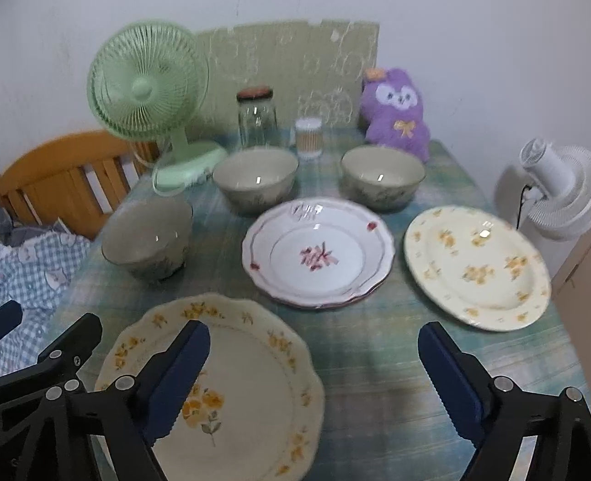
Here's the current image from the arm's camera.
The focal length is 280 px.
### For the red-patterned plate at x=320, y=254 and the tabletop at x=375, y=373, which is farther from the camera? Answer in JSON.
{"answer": "red-patterned plate"}

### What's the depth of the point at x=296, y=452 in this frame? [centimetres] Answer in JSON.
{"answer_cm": 16.6}

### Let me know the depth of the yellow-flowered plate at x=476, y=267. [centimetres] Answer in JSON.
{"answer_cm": 30.8}

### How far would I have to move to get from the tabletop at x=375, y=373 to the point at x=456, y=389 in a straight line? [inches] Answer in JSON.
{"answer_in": 7.2}

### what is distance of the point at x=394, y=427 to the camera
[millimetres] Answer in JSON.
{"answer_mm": 193}

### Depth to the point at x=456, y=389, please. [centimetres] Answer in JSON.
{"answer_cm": 7.0}

